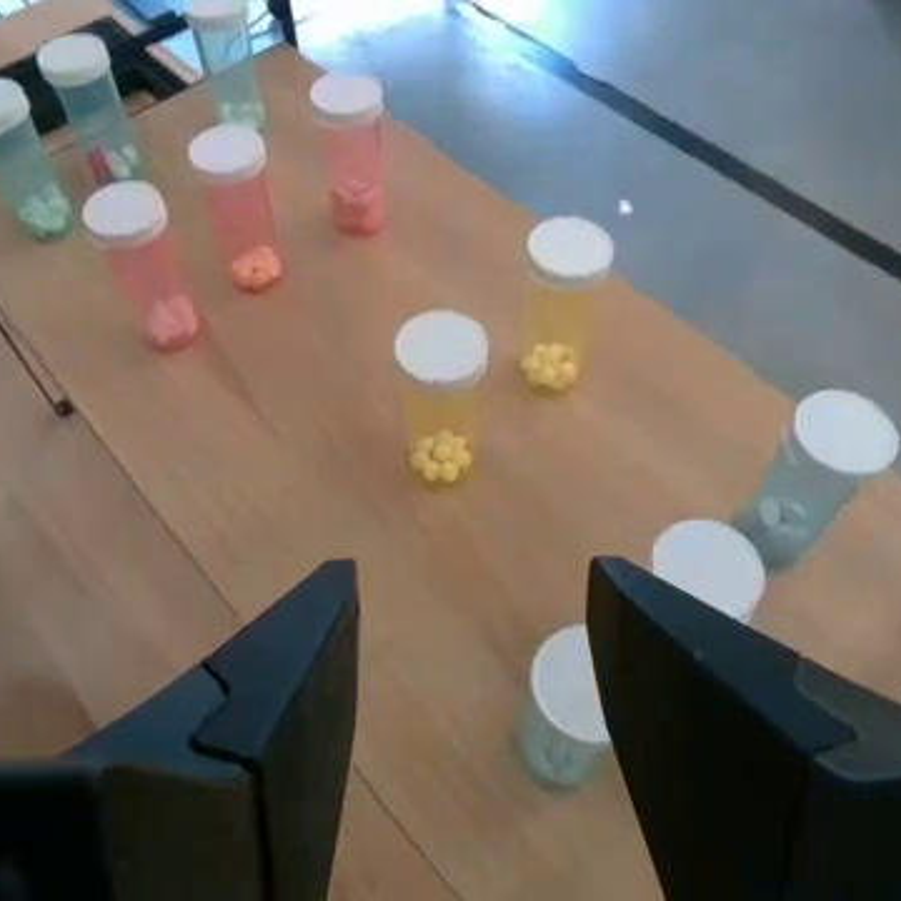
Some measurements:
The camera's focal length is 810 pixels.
(1) Does moving the white cap at <707, 559> a short way to the left in the image take it farther from the pink-filled bottle at <123, 211>?
Solution: no
(2) If a robot that mixes up left and right were told to grab the one on the right in this view, which of the pink-filled bottle at <123, 211> or the white cap at <707, 559> would it grab?
Solution: the pink-filled bottle
